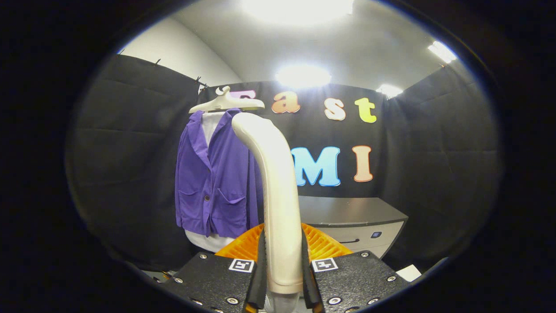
Question: Which sits in front relative to the camera, the point at (321, 214) or the point at (258, 88)? Return JSON.
Answer: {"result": "point at (321, 214)"}

Question: Which sits in front relative to the camera, the point at (331, 76) or the point at (383, 250)? Return JSON.
Answer: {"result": "point at (383, 250)"}

Question: Which sits in front relative to the camera, the point at (385, 153) or the point at (303, 67)? Return JSON.
Answer: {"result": "point at (385, 153)"}

Question: Between the point at (303, 67) and the point at (385, 153), how far is it? In centimeters, please. Return JSON.
Answer: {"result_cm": 251.5}

Question: Could you check if the point at (353, 64) is closer to the camera than 390 centimetres? Return JSON.
Answer: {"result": true}

Question: Give me the direct distance from the point at (258, 88) to the point at (321, 214). In centimeters, please. Return JSON.
Answer: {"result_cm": 117.4}

